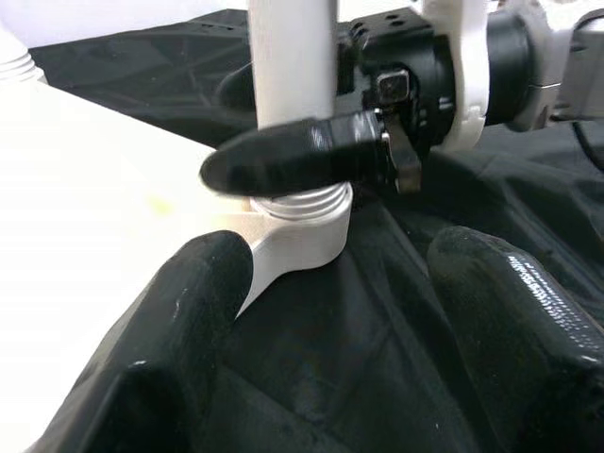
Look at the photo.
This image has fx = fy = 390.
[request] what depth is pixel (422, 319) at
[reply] 16.3 cm
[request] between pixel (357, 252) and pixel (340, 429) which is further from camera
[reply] pixel (357, 252)
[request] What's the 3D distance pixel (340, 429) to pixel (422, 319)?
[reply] 5.8 cm
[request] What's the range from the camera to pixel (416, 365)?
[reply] 14.6 cm
